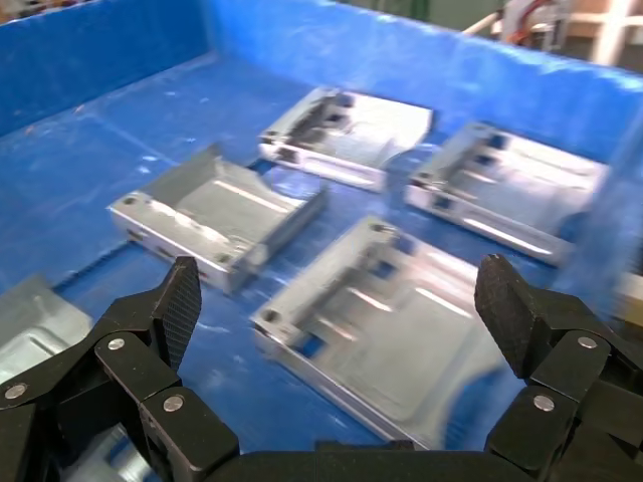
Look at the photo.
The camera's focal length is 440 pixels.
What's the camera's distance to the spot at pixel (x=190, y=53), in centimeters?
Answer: Approximately 52.9cm.
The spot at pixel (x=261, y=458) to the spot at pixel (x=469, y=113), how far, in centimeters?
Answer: Approximately 38.7cm.
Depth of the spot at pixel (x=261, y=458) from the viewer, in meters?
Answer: Approximately 0.069m.
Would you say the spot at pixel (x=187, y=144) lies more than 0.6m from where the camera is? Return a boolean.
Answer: False
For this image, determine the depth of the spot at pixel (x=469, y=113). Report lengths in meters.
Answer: Approximately 0.396m.
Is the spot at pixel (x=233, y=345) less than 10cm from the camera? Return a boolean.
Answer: False
